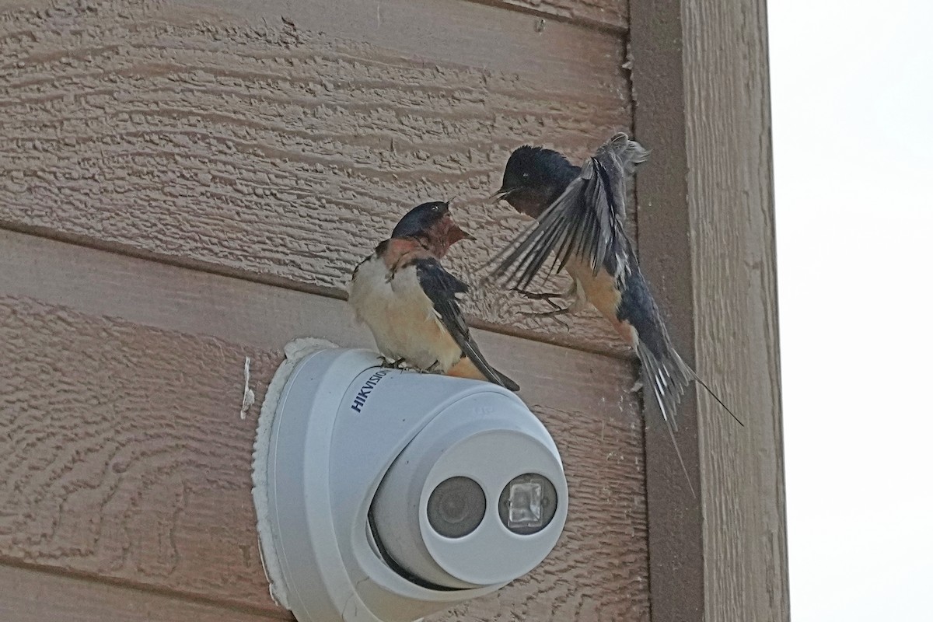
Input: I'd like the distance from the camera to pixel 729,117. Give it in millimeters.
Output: 915 millimeters
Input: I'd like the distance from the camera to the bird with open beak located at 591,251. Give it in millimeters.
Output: 809 millimeters
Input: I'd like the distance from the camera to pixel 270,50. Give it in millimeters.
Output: 819 millimeters
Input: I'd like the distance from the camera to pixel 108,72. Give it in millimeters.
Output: 778 millimeters
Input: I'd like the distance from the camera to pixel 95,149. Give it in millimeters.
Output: 771 millimeters
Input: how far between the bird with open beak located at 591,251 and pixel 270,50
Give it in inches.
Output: 6.3 inches
